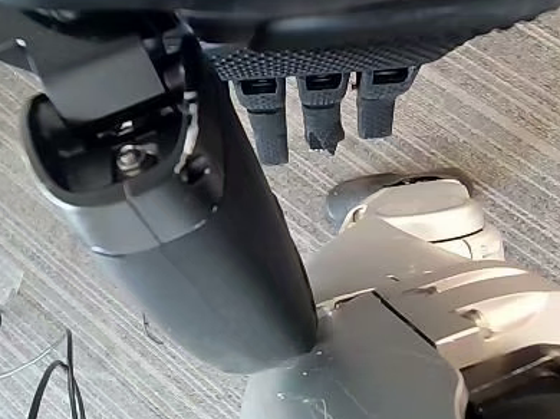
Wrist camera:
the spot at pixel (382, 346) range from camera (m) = 0.163
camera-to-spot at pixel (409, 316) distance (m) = 0.178
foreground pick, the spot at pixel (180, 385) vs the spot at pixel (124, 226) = spot at pixel (124, 226)
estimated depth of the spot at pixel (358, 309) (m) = 0.191
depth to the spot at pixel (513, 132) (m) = 0.551
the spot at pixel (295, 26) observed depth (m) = 0.062
